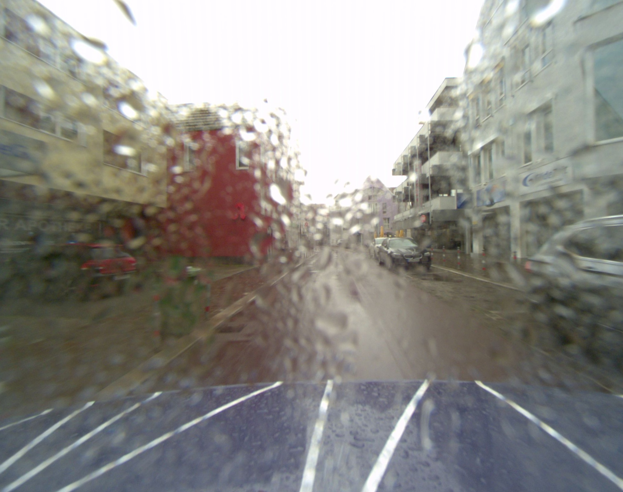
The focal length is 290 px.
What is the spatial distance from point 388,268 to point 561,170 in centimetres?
754

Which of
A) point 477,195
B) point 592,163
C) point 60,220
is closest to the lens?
point 592,163

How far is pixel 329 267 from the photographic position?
51.6ft

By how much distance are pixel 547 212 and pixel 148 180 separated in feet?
72.2

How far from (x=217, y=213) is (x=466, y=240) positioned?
18123mm

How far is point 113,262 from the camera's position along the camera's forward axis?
857 cm

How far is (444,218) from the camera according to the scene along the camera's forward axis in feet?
70.5

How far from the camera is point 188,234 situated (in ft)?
60.4

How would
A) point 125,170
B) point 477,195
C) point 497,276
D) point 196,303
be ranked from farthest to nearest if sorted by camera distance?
point 477,195 > point 125,170 > point 497,276 > point 196,303

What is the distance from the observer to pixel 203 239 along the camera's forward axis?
18227 millimetres

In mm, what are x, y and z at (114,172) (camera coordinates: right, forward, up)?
(-9634, 14805, 3648)

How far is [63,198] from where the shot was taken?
12579 mm

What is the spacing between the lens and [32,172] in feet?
13.7

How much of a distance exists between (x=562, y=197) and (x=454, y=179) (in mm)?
14941

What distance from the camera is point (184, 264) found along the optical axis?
1822 centimetres

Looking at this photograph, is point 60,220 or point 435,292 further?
point 60,220

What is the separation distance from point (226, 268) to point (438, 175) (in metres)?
16.8

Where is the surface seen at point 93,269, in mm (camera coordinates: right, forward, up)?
(-5638, 7967, -598)

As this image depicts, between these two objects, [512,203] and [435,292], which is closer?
[435,292]

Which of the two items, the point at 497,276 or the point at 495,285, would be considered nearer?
the point at 495,285

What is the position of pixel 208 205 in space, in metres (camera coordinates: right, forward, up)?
(-6.22, 18.09, 2.49)

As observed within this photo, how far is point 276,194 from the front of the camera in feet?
71.5

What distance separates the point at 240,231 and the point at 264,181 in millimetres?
3680
